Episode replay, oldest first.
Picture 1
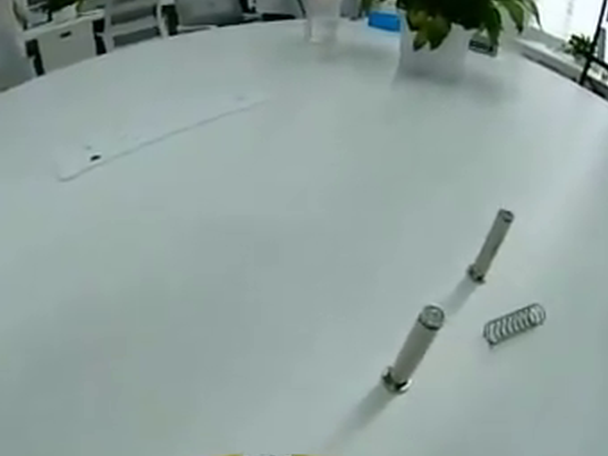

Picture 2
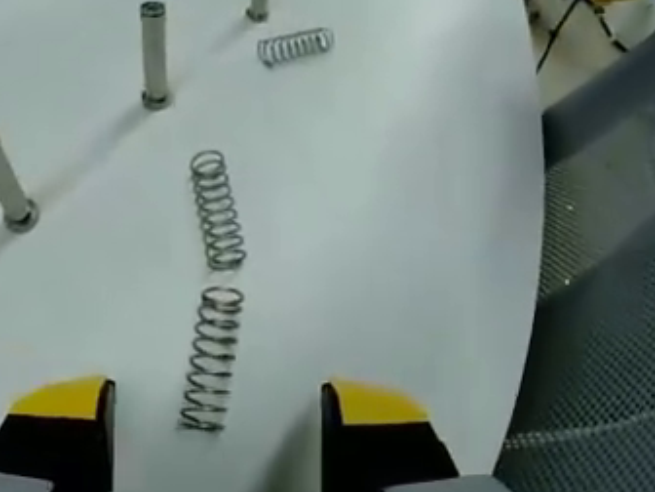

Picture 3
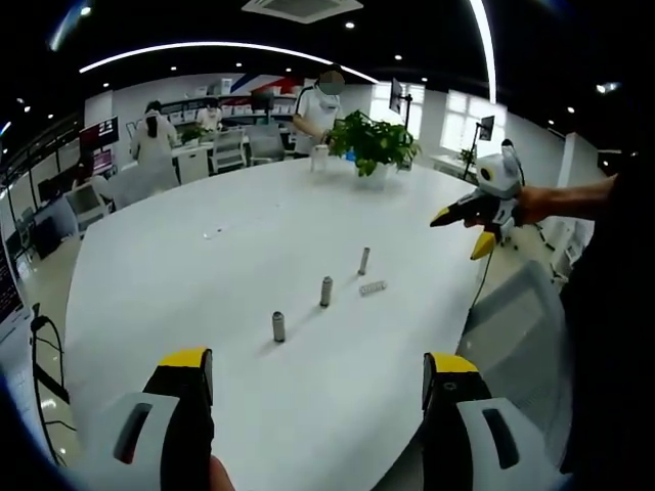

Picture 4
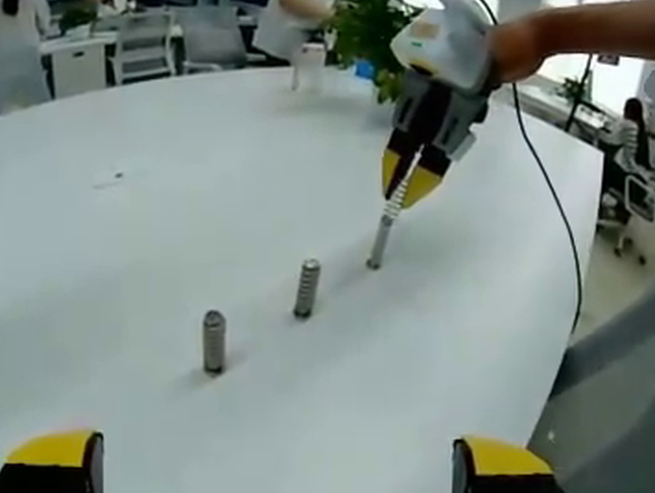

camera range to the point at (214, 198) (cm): 48.5
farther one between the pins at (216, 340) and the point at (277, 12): point at (277, 12)
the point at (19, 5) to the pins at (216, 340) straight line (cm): 252.8
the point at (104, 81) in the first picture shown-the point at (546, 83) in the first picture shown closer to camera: point at (104, 81) in the first picture shown
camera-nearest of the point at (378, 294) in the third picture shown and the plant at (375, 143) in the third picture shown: point at (378, 294) in the third picture shown
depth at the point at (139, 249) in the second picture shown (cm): 15.2
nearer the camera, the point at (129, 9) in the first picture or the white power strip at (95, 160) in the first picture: white power strip at (95, 160) in the first picture
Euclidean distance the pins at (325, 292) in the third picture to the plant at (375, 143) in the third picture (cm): 66.6
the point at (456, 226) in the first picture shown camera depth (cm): 30.5
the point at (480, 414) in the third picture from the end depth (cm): 15.9
